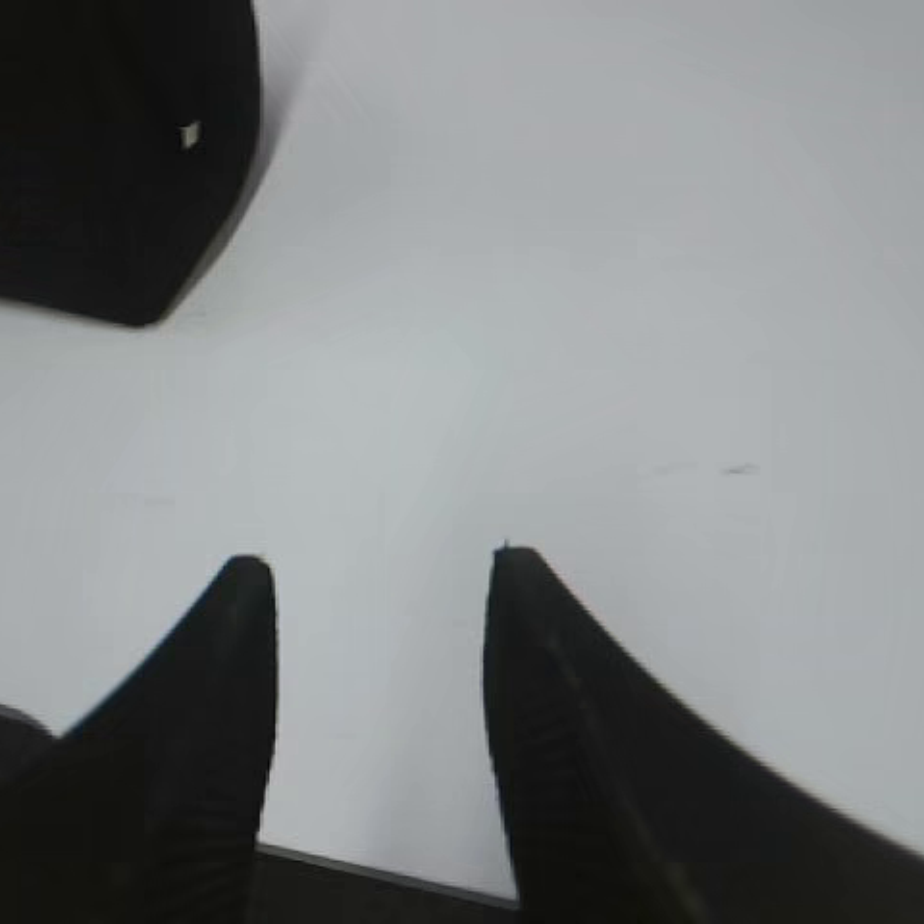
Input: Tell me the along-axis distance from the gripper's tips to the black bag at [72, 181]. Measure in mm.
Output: I'd say 311 millimetres.
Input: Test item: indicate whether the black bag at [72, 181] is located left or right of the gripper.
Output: Left, as far as I can tell.
